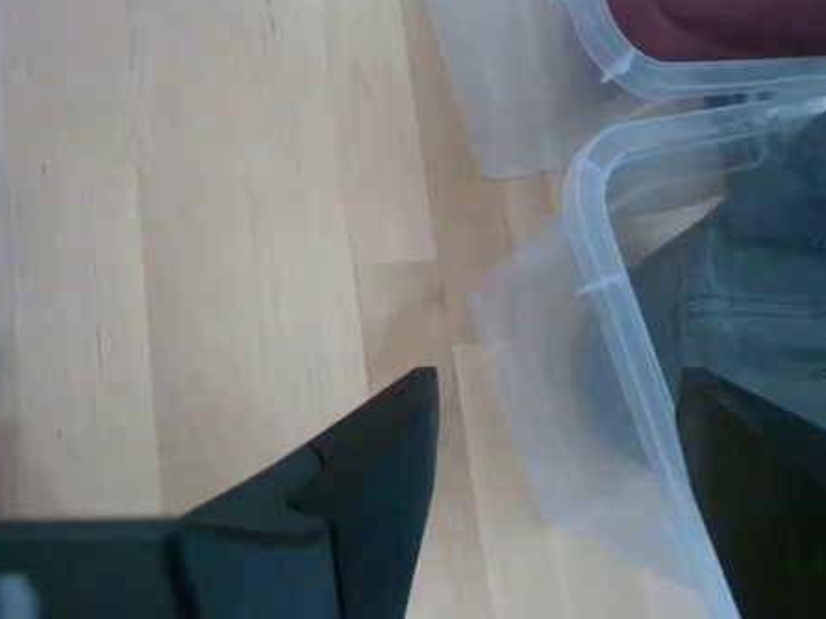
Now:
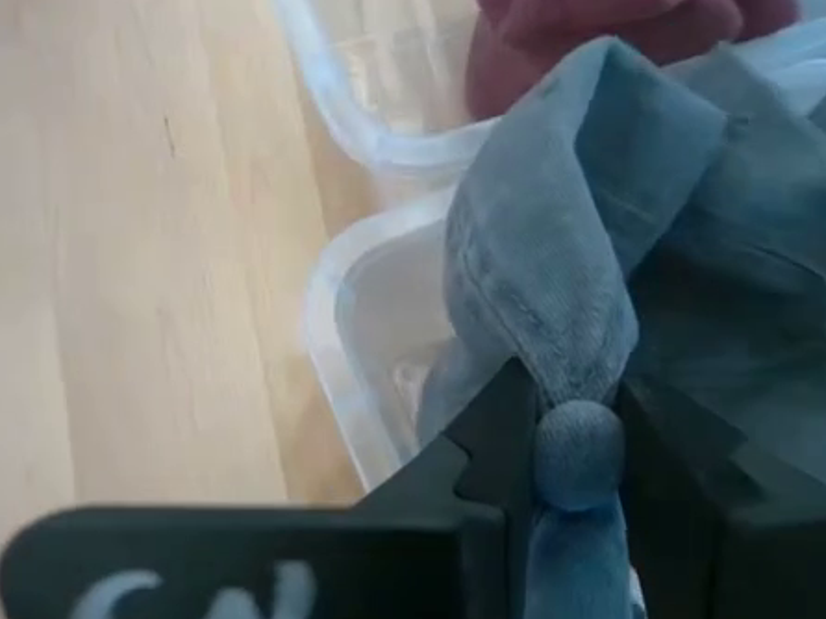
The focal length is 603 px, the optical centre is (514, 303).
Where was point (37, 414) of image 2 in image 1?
[113, 271]
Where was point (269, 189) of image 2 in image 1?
[369, 92]
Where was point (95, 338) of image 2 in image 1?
[181, 202]
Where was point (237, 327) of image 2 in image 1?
[330, 221]
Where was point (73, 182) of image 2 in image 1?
[165, 31]
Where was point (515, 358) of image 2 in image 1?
moved
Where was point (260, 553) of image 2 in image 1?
on the gripper
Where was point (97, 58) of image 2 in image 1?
out of view
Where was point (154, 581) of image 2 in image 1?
on the gripper
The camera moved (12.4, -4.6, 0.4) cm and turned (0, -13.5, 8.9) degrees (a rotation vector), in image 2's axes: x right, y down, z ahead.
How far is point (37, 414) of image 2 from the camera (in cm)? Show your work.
Same point in image 1: (113, 271)
Lens distortion: small
Without the rotation = (113, 271) rotated by (0, 13.5, -8.9) degrees = (293, 320)
Parallax in x = 293 - 37 = 256 px
Pixels from centre = 293 - 514 = -221 px
Depth = (focal length · move right - pixels from centre · move ahead) / parallax = (603 · 12.4 - (-221) · 0.4) / 256 = (7477.2 - (-88.4)) / 256 = 7565.6 / 256 = 29.6 cm
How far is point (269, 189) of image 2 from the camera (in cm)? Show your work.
Same point in image 1: (369, 92)
Lens distortion: small
Without the rotation = (369, 92) rotated by (0, 13.5, -8.9) degrees = (484, 112)
Parallax in x = 484 - 269 = 215 px
Pixels from centre = 484 - 514 = -30 px
Depth = (focal length · move right - pixels from centre · move ahead) / parallax = (603 · 12.4 - (-30) · 0.4) / 215 = (7477.2 - (-12)) / 215 = 7489.2 / 215 = 34.8 cm
